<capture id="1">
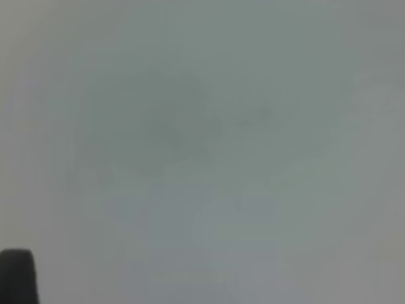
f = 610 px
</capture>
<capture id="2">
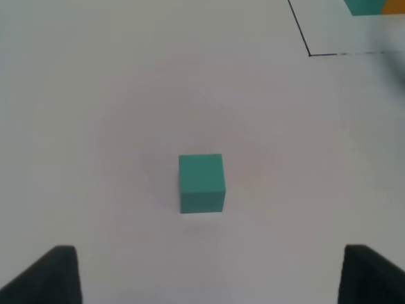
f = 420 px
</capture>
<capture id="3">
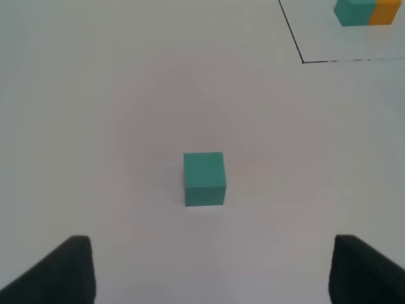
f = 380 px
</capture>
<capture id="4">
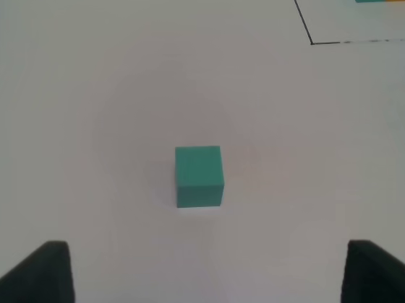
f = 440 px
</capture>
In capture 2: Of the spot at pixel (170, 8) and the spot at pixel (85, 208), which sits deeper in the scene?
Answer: spot at pixel (170, 8)
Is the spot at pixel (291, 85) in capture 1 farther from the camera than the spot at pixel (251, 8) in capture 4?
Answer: No
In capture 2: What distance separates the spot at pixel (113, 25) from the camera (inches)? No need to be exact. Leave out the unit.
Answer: 20
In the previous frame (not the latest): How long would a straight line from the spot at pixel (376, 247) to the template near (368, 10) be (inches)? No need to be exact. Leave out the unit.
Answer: 13
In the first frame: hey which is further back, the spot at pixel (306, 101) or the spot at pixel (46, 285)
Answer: spot at pixel (306, 101)
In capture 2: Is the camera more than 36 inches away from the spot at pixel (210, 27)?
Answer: No
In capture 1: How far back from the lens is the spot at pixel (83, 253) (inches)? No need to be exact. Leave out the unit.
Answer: 13
